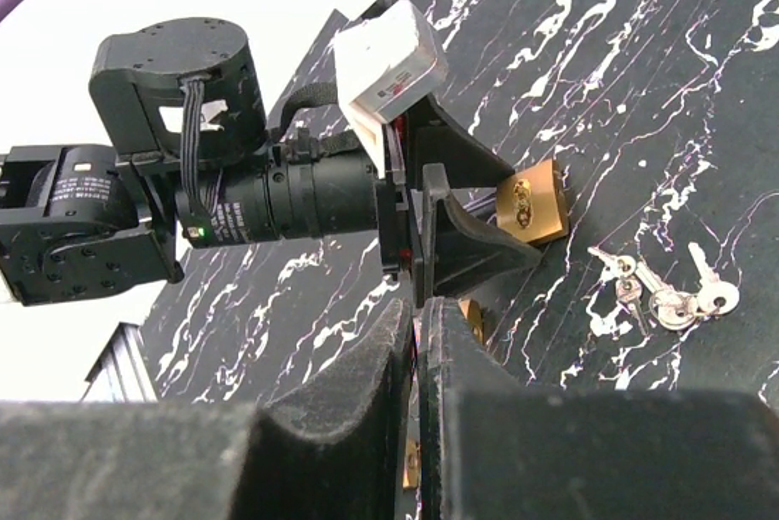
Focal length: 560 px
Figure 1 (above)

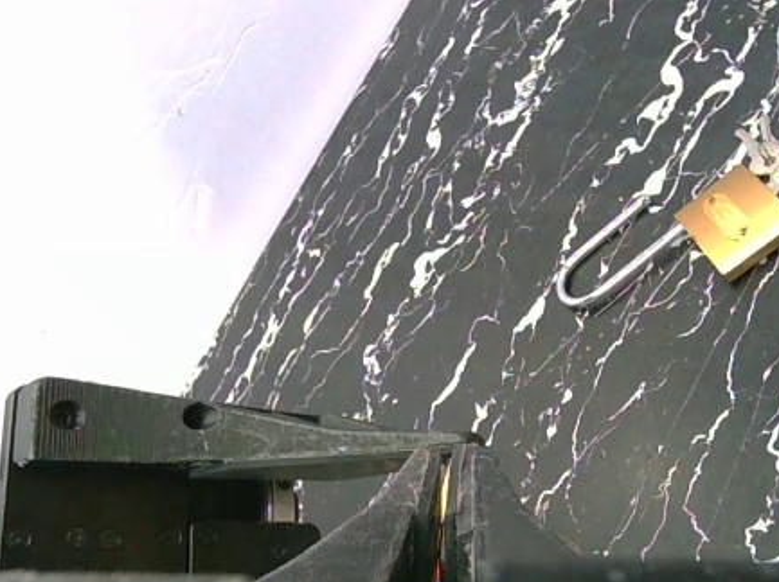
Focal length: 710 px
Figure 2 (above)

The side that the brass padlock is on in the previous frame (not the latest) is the right.
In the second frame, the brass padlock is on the right.
